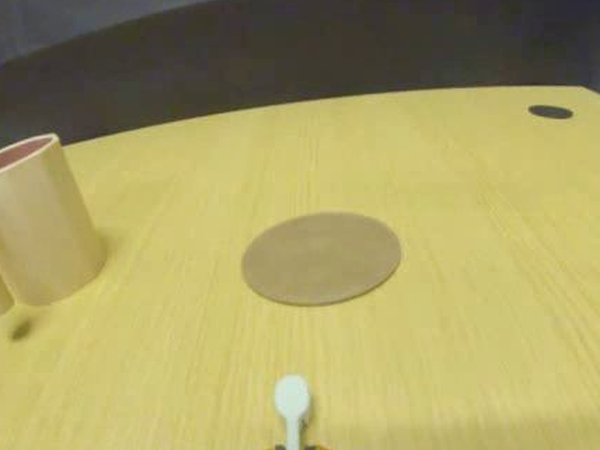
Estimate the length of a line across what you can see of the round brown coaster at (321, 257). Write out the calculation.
Actual size ≈ 9.5 cm
Edges: (241, 259), (400, 259)
Apparent size = 400 - 241 = 159 px
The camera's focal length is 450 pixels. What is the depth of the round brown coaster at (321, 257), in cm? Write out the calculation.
Distance = focal length · actual size / apparent size = 450 · 9.5 / 159 = 26.9 cm
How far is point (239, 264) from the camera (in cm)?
27.2
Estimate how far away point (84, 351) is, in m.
0.218
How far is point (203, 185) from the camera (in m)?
0.394
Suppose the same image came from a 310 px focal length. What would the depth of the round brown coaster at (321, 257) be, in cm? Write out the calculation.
Distance = focal length · actual size / apparent size = 310 · 9.5 / 159 = 18.5 cm
